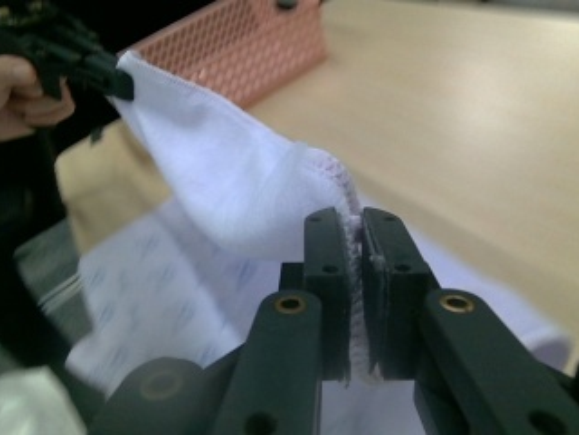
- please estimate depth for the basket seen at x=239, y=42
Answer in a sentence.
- Looking through the camera, the basket seen at x=239, y=42 is about 49.0 cm away.
